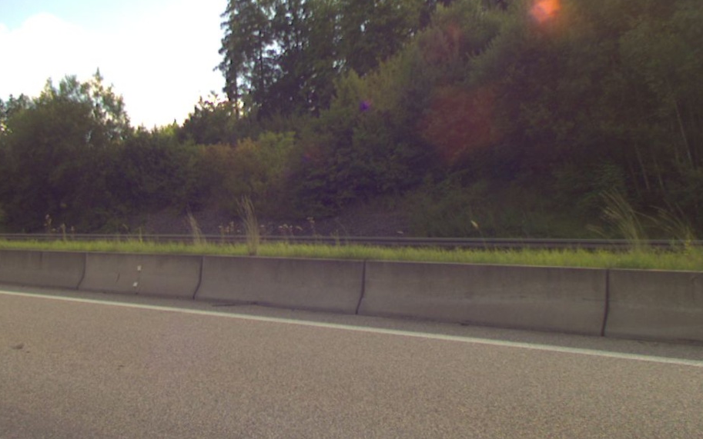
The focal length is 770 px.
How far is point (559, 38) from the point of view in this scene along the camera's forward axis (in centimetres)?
3387

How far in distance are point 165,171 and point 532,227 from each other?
26353 millimetres

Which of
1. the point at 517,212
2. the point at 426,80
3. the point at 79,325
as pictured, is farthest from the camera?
the point at 426,80

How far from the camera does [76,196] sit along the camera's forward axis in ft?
170

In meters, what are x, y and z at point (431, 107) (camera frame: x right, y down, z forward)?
(3.81, -5.43, 39.06)

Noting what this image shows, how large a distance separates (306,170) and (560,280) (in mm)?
30939

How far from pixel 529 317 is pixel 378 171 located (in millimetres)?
29289

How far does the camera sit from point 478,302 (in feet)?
35.7

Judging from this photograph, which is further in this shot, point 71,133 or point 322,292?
point 71,133

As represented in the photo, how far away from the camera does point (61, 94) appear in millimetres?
52263

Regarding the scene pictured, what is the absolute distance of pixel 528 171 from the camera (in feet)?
120

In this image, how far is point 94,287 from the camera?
15.3 meters

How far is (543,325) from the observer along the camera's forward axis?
33.5ft

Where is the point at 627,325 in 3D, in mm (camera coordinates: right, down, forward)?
(3201, 1217, 9754)

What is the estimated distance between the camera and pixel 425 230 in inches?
1414

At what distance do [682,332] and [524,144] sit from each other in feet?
96.9

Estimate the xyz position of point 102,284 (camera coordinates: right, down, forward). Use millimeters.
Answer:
(-5111, 1316, 15247)

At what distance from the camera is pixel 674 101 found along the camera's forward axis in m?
29.3

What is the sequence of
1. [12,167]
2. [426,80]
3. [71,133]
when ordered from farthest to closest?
[12,167]
[71,133]
[426,80]

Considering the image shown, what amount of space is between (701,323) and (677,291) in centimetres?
43

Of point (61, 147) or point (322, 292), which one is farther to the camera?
point (61, 147)

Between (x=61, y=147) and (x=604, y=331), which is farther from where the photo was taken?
(x=61, y=147)

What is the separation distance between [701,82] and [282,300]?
2286cm
